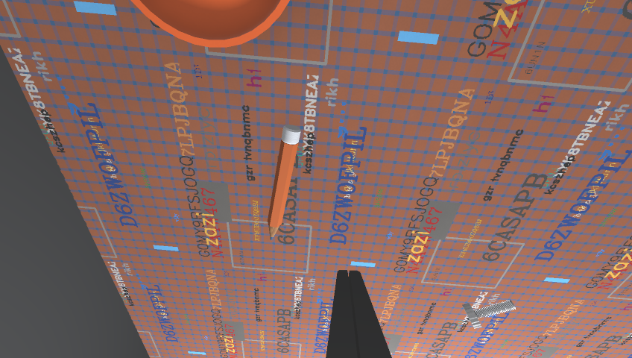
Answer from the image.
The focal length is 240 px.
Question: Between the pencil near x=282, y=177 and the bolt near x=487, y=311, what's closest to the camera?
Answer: The pencil.

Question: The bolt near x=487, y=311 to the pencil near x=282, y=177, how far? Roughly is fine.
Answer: 21 cm.

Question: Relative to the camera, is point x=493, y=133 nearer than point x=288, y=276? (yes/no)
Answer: Yes.

